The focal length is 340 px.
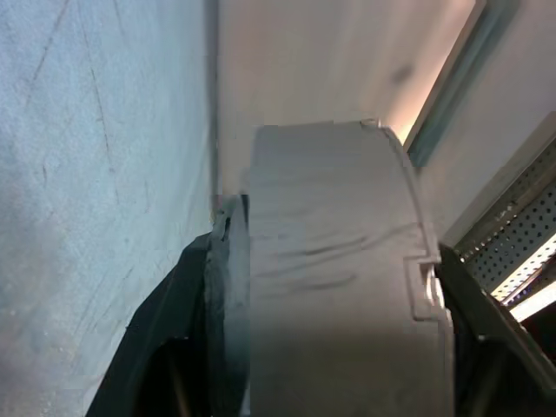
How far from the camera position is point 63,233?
7.54 inches

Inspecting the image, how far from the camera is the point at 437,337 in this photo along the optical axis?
0.061m

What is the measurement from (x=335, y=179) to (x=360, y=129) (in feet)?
0.066

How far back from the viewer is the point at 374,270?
0.064 meters

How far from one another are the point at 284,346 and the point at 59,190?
0.173 meters

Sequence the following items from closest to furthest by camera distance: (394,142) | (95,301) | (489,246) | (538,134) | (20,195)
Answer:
(394,142) < (20,195) < (95,301) < (538,134) < (489,246)

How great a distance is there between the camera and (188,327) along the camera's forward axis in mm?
61

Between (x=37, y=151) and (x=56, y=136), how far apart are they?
0.017m

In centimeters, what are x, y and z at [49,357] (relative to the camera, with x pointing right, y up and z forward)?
(-12.5, -8.1, 18.6)

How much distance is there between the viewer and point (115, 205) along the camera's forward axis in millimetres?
267

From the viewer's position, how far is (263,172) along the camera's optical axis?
74mm

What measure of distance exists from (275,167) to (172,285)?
3.3cm

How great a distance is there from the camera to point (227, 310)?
65 millimetres

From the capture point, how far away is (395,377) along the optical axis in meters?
0.059

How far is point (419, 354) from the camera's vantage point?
6.0 cm

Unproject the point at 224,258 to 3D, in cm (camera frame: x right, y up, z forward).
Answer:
(-1.0, -1.0, 6.9)

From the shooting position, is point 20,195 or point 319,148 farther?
point 20,195

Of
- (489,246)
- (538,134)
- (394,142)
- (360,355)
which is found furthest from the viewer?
(489,246)

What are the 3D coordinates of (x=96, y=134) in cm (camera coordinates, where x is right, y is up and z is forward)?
(-11.7, 5.0, 22.2)

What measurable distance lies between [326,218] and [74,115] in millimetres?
182

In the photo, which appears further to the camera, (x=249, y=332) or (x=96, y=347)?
(x=96, y=347)

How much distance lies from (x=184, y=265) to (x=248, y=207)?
0.021 meters
